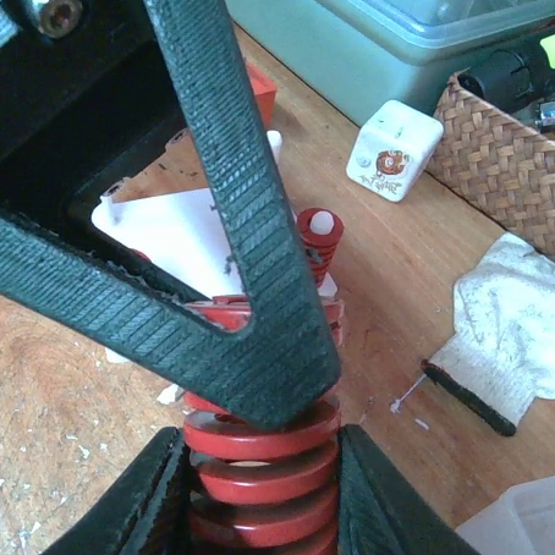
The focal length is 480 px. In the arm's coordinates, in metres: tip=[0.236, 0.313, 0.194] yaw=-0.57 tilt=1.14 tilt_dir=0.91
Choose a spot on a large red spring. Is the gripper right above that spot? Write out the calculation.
Large red spring: pixel (262, 477)
Going straight down, the gripper lands at: (264, 448)
Gap right in the image: about -0.003 m
Gap up in the image: about -0.010 m
Image right, in the arm's axes = (cos(yaw), sin(yaw)) = (cos(-0.57), sin(-0.57)) = (0.842, -0.540)
Image up, in the arm's axes = (-sin(yaw), cos(yaw)) = (0.540, 0.842)
Move = gap right * image right + gap up * image up = -0.003 * (0.842, -0.540) + (-0.010) * (0.540, 0.842) = (-0.008, -0.007) m
Goal = tip + move = (0.236, 0.313) + (-0.008, -0.007) = (0.228, 0.306) m
Distance to move = sqrt((-0.008)^2 + (-0.007)^2) = 0.011 m
Lined up (within 0.02 m)? 0.011 < 0.02, so yes
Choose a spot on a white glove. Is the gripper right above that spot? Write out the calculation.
White glove: pixel (539, 318)
Going straight down, the gripper lands at: (264, 448)
Gap right in the image: about 0.226 m
Gap up in the image: about 0.157 m
Image right, in the arm's axes = (cos(yaw), sin(yaw)) = (cos(-0.57), sin(-0.57)) = (0.842, -0.540)
Image up, in the arm's axes = (-sin(yaw), cos(yaw)) = (0.540, 0.842)
Move = gap right * image right + gap up * image up = 0.226 * (0.842, -0.540) + 0.157 * (0.540, 0.842) = (0.275, 0.010) m
Goal = tip + move = (0.236, 0.313) + (0.275, 0.010) = (0.511, 0.323) m
Distance to move = sqrt(0.275^2 + 0.010^2) = 0.275 m
Lined up (within 0.02 m)? 0.275 >= 0.02, so no
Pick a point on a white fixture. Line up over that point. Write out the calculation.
White fixture: pixel (179, 237)
Going straight down, the gripper lands at: (264, 448)
Gap right in the image: about -0.035 m
Gap up in the image: about 0.203 m
Image right, in the arm's axes = (cos(yaw), sin(yaw)) = (cos(-0.57), sin(-0.57)) = (0.842, -0.540)
Image up, in the arm's axes = (-sin(yaw), cos(yaw)) = (0.540, 0.842)
Move = gap right * image right + gap up * image up = -0.035 * (0.842, -0.540) + 0.203 * (0.540, 0.842) = (0.080, 0.190) m
Goal = tip + move = (0.236, 0.313) + (0.080, 0.190) = (0.316, 0.503) m
Distance to move = sqrt(0.080^2 + 0.190^2) = 0.206 m
Lined up before the move (within 0.02 m)? 0.206 >= 0.02, so no
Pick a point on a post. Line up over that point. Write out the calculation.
Post: pixel (319, 237)
Going straight down, the gripper lands at: (264, 448)
Gap right in the image: about 0.053 m
Gap up in the image: about 0.168 m
Image right, in the arm's axes = (cos(yaw), sin(yaw)) = (cos(-0.57), sin(-0.57)) = (0.842, -0.540)
Image up, in the arm's axes = (-sin(yaw), cos(yaw)) = (0.540, 0.842)
Move = gap right * image right + gap up * image up = 0.053 * (0.842, -0.540) + 0.168 * (0.540, 0.842) = (0.135, 0.113) m
Goal = tip + move = (0.236, 0.313) + (0.135, 0.113) = (0.371, 0.426) m
Distance to move = sqrt(0.135^2 + 0.113^2) = 0.176 m
Lined up before the move (within 0.02 m)? 0.176 >= 0.02, so no
